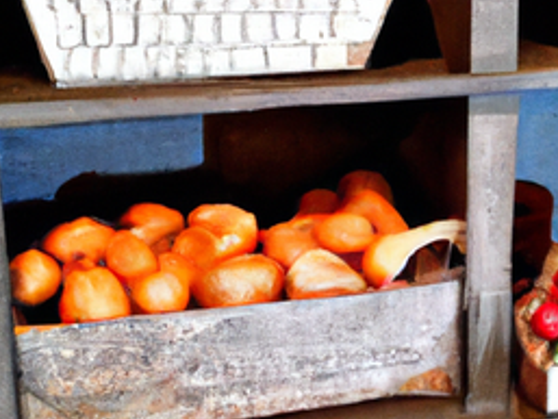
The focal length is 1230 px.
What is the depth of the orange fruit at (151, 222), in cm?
156.3
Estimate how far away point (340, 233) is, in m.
1.521
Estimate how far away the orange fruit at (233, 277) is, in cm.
144.5
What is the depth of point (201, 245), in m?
1.487
